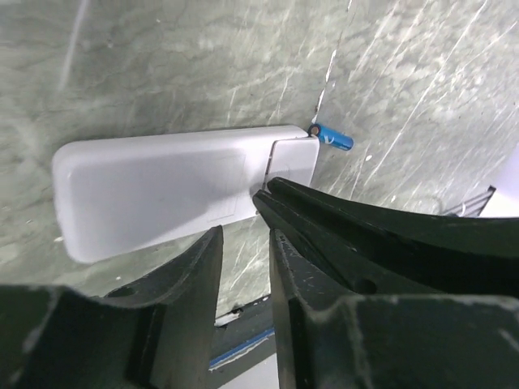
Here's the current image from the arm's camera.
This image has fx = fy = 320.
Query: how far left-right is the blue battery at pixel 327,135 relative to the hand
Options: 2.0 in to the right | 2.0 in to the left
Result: 2.0 in to the right
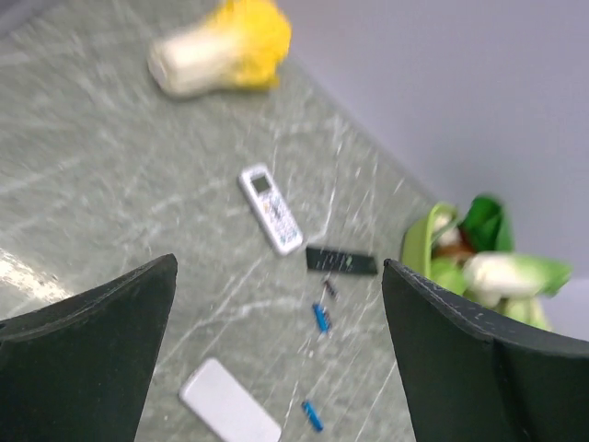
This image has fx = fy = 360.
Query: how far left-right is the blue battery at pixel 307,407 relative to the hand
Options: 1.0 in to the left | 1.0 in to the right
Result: 1.0 in to the right
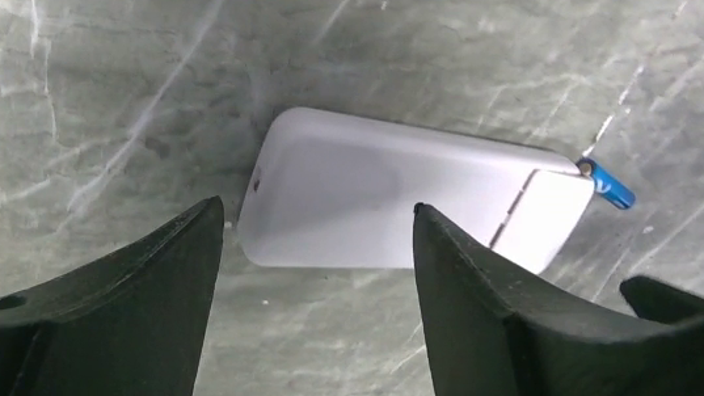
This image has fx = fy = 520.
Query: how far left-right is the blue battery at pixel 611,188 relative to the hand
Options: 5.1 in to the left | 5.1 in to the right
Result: 5.1 in to the right
